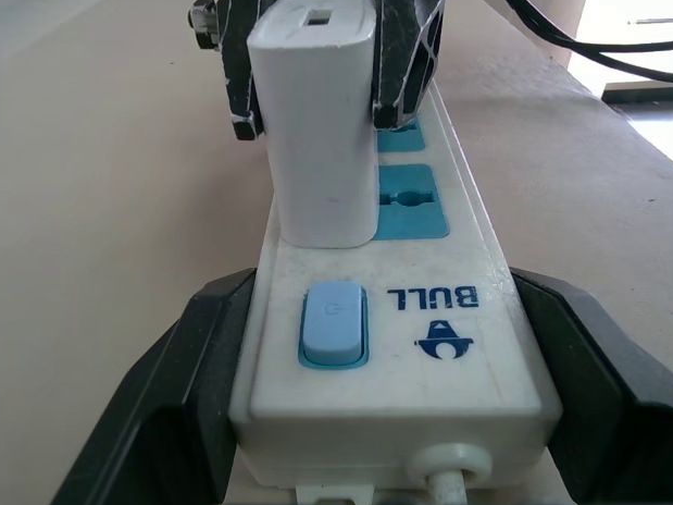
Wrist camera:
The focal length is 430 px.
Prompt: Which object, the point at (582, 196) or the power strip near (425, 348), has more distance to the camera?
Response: The point at (582, 196), I'd say.

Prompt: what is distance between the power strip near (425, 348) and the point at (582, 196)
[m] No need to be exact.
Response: Estimated: 0.12 metres.

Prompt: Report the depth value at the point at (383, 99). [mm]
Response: Its depth is about 75 millimetres.

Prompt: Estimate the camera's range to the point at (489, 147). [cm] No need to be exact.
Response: 19 centimetres, roughly.

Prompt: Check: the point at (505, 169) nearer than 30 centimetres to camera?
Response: yes

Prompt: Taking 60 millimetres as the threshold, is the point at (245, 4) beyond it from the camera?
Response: yes

